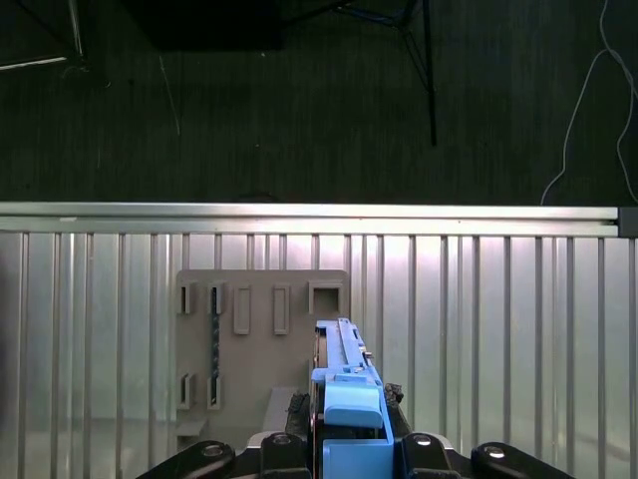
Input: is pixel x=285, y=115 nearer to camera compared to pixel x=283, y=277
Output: no
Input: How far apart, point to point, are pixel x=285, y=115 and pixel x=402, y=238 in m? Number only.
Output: 0.908
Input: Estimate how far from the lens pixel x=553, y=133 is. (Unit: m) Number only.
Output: 1.266
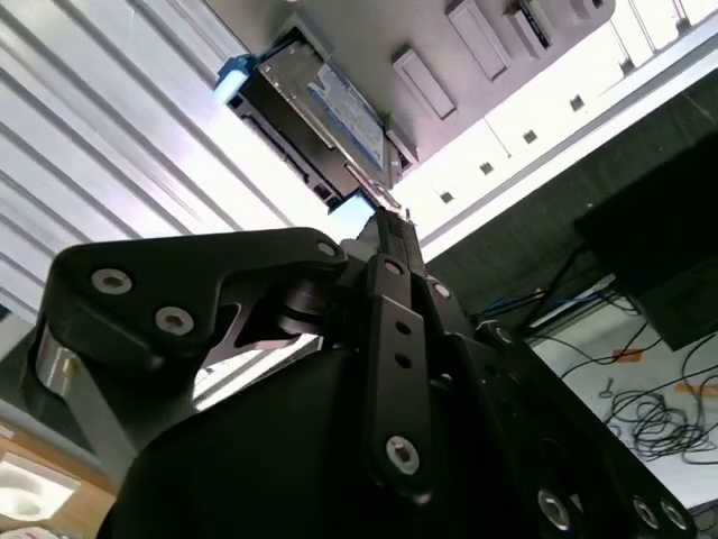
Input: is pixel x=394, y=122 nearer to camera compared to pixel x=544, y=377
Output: no
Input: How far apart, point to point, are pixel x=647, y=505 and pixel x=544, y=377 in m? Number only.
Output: 0.034
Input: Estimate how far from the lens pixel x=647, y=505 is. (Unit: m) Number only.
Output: 0.079
